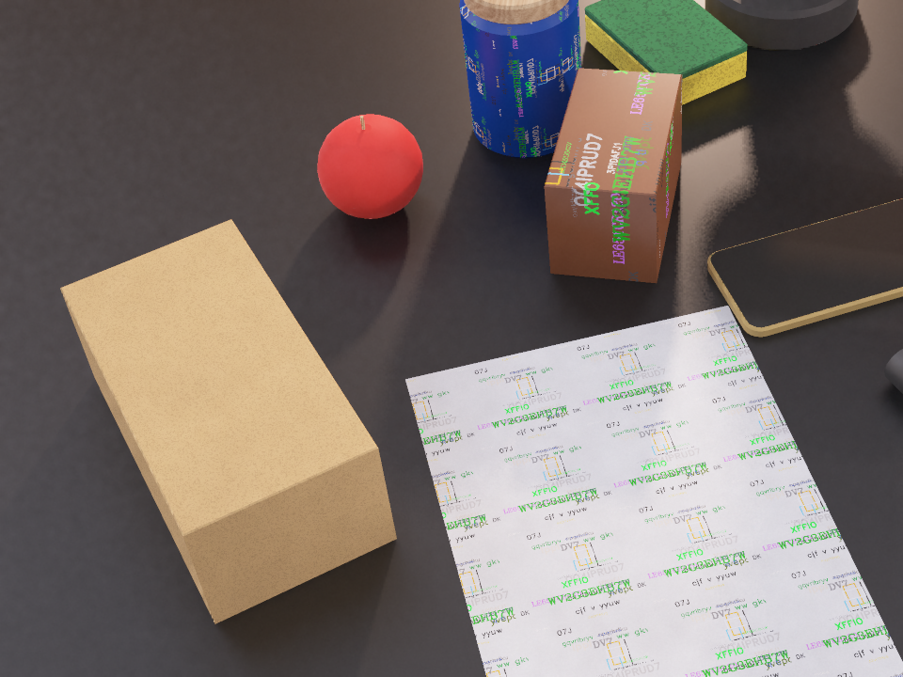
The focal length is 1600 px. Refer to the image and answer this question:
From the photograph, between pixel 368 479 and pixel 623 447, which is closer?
pixel 368 479

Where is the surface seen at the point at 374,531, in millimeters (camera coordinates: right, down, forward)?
(-43, 109, 899)

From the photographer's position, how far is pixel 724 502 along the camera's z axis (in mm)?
909

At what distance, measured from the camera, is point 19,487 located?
968 mm

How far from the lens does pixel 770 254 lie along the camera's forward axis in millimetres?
1031

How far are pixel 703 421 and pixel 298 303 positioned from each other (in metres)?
0.28

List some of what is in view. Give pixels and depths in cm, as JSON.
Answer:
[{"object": "box", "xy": [231, 418], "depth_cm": 87.8}]

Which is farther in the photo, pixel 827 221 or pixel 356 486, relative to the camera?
pixel 827 221

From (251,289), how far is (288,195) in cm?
19.7

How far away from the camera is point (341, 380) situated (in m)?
1.00

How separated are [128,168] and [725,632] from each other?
0.57 meters

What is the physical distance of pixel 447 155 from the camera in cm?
114.3

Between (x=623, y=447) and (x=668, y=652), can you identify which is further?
(x=623, y=447)

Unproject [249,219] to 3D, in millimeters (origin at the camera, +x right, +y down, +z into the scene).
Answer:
(-141, -83, 1116)

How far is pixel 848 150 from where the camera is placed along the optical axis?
1.10m

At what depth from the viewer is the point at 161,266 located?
96.9 centimetres

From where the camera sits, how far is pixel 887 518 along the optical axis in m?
0.89

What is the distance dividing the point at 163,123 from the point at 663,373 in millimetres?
449
